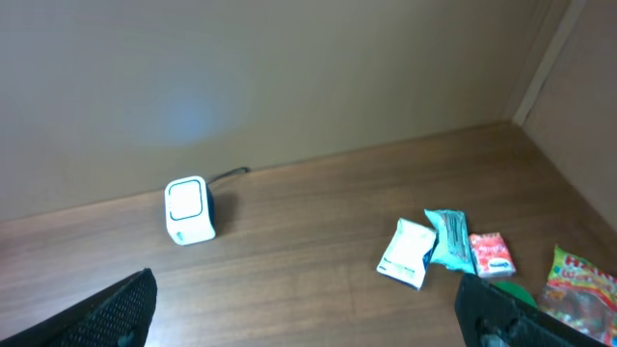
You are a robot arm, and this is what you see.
what is distance of the red packet @ x=490, y=253 to the camera
Answer in a sentence.
Measured from the camera, the red packet @ x=490, y=253 is 0.538 m away.
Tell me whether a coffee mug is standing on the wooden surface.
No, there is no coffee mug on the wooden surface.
Along the viewing direction, how far away is the teal packet @ x=450, y=239? Answer in a sentence.
The picture puts the teal packet @ x=450, y=239 at a depth of 0.556 m.
camera to the spot @ x=578, y=288 distance pls
Answer in a sentence.
From the viewpoint of this photo, the spot @ x=578, y=288 is 0.490 m away.
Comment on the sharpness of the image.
Somewhat soft and low in detail
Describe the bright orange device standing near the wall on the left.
The device near the wall on the left is white rather than orange, with a boxy, rounded shape and a dark side.
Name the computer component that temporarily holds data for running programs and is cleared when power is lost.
RAM
